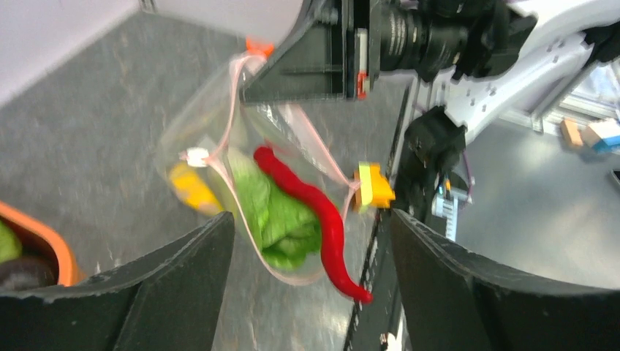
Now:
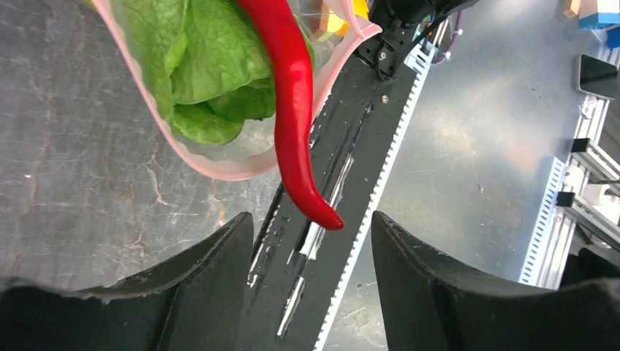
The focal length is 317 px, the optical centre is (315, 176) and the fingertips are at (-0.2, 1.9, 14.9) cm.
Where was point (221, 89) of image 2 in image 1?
[286, 232]
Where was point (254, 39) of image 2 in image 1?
[303, 205]
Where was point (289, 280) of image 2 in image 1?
out of view
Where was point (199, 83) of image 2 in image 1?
[274, 232]
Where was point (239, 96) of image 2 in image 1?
[299, 239]
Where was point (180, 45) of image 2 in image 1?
[265, 216]
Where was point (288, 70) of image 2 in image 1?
[325, 216]
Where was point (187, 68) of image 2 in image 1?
[269, 226]
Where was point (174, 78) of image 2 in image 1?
[262, 232]
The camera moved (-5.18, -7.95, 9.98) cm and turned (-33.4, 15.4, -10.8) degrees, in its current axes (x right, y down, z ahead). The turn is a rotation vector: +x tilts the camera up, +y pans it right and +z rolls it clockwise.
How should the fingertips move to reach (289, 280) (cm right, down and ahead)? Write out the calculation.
Match in image 1: out of view, so can't triangulate
Depth ≈ 37.0 cm
Right of the camera = (x - centre x) × depth / focal length = (289 - 315) × 37.0 / 317 = -3.0 cm
Down from the camera = (y - centre y) × depth / focal length = (280 - 176) × 37.0 / 317 = 12.1 cm
Offset = (right, down, depth) - fingertips = (-3.0, 12.1, 37.0) - (-0.2, 1.9, 14.9) = (-2.8, 10.2, 22.1) cm
Between the fingers? no
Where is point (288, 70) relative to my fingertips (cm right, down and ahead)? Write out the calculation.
Match in image 1: (325, 216)
Lens distortion: small
With the camera's turn undone = (325, 216) rotated by (33.4, -15.4, 10.8) degrees = (243, 10)
Parallax in y = 10 - 70 = -60 px
Pixels from centre = 10 - 176 = -166 px
Depth = (focal length × move down - pixels from centre × move ahead) / parallax = (317 × (-7.95) - (-166) × 9.98) / (-60) = (-2520.15 - (-1656.68)) / (-60) = -863.47 / (-60) = 14.4 cm
Right of the camera = (x - centre x) × depth / focal length = (288 - 315) × 14.4 / 317 = -1.2 cm
Down from the camera = (y - centre y) × depth / focal length = (70 - 176) × 14.4 / 317 = -4.8 cm
Offset = (right, down, depth) - fingertips = (-1.2, -4.8, 14.4) - (-0.2, 1.9, 14.9) = (-1.0, -6.7, -0.5) cm
Between the fingers? no
